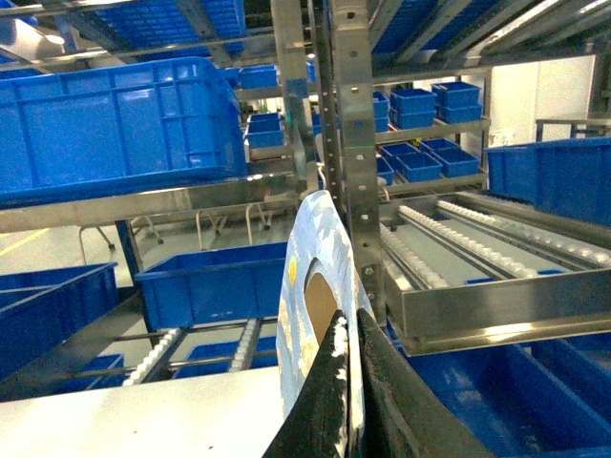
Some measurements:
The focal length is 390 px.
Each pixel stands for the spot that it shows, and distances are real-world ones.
**Question:** how far apart the spot at x=303, y=285 and the spot at x=250, y=445
**Answer:** Roughly 48.1 centimeters in a straight line.

**Question:** Where along the depth axis is the spot at x=516, y=217, counting from the camera?
**Answer:** 103.4 centimeters.

**Question:** Camera-wise, the spot at x=560, y=350 or the spot at x=310, y=233, which is closer?
**Answer:** The spot at x=310, y=233, it seems.

**Question:** Tell me how far into the scene the spot at x=303, y=285 sits, measured from the camera.
**Answer:** 15.2 centimeters or so.

